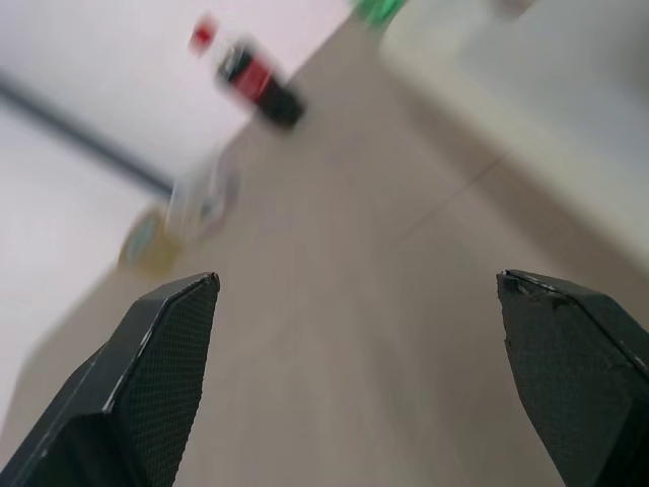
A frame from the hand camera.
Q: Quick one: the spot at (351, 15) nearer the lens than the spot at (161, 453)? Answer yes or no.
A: no
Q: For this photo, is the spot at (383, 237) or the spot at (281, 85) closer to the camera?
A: spot at (383, 237)
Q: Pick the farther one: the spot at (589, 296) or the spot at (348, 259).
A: spot at (348, 259)
